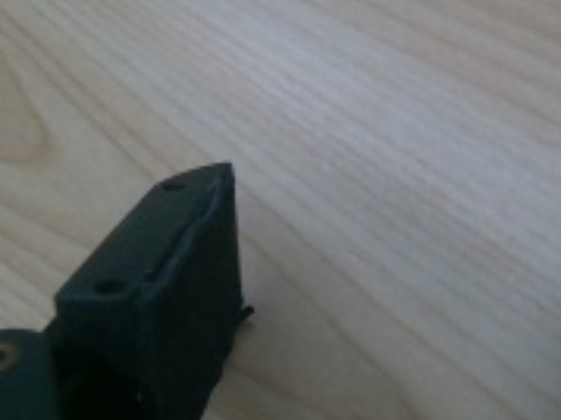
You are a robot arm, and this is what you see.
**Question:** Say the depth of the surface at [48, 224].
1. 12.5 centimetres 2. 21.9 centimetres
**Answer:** 1

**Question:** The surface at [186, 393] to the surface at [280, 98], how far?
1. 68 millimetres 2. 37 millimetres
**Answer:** 1

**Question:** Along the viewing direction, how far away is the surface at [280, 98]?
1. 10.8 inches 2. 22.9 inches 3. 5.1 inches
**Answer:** 3

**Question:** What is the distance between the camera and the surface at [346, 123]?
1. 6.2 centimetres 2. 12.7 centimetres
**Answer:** 2

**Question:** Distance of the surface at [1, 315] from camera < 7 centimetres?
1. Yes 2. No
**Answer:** 2

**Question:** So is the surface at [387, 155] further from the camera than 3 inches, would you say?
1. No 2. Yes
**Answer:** 2

